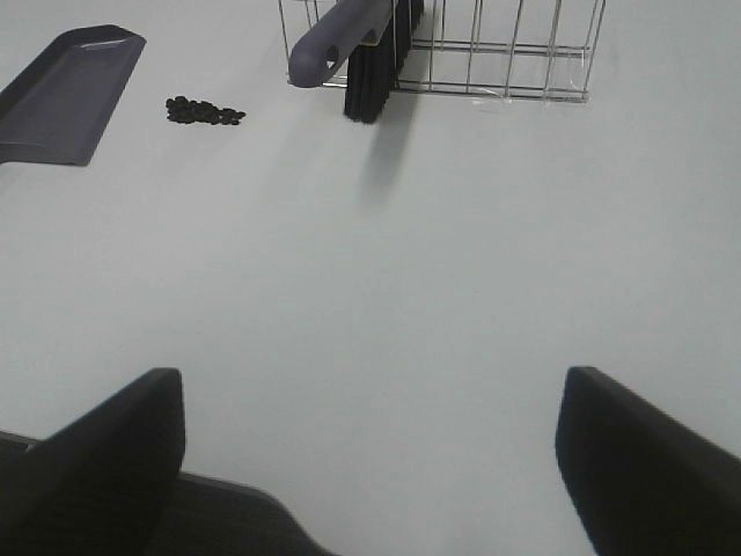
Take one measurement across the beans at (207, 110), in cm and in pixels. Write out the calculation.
Actual size ≈ 7.6 cm
Endpoints: (167, 109), (242, 112)
Size in pixels = √((242 − 167)² + (112 − 109)²) = 75 px
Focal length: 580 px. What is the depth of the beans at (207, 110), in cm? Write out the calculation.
Depth = focal length × actual size ÷ size in pixels = 580 × 7.6 ÷ 75 = 58.8 cm
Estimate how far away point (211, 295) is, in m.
0.429
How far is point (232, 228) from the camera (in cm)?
47.1
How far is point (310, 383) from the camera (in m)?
0.378
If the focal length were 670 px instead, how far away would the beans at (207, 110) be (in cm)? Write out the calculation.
Depth = focal length × actual size ÷ size in pixels = 670 × 7.6 ÷ 75 = 67.9 cm
